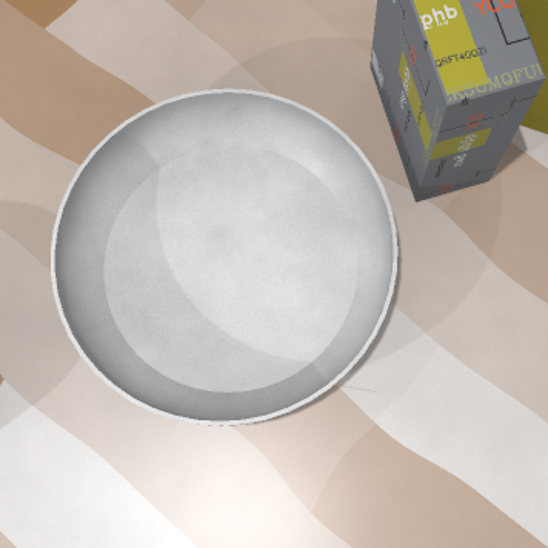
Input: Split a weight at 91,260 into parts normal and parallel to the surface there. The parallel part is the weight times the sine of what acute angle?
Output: Roughly 44 degrees.
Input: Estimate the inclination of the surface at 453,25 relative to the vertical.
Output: Roughly 90 degrees.
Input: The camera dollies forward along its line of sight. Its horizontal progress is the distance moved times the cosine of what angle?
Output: Roughly 77 degrees.
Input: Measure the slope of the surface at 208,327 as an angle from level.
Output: Roughly 0 degrees.
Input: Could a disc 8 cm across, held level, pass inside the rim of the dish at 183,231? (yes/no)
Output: Yes.
